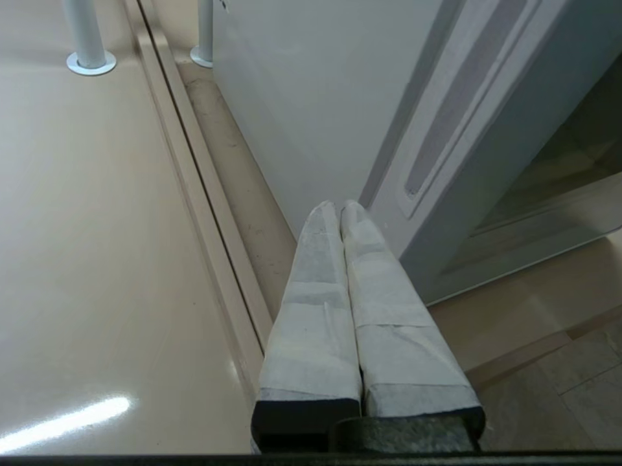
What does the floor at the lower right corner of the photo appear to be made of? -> It appears to be made of tiles, possibly stone or ceramic.
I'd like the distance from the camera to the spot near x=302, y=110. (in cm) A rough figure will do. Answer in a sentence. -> From the viewpoint of this photo, the spot near x=302, y=110 is 34 cm away.
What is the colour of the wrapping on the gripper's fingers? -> Off-white
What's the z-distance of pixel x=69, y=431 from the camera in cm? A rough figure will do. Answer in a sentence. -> Pixel x=69, y=431 has a depth from the camera of 30 cm.
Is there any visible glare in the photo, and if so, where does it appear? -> Yes, a bright streak of reflected light appears on the glossy surface at the lower left.
